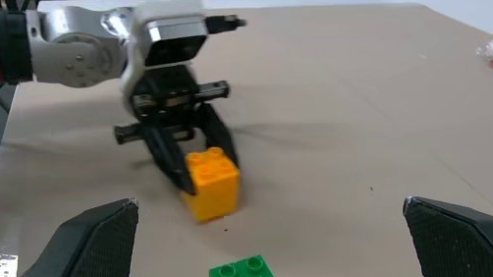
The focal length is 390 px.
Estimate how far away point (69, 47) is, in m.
0.30
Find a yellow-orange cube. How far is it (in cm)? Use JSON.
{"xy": [214, 173], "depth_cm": 26.9}
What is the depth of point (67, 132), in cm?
37.0
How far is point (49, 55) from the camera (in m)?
0.30
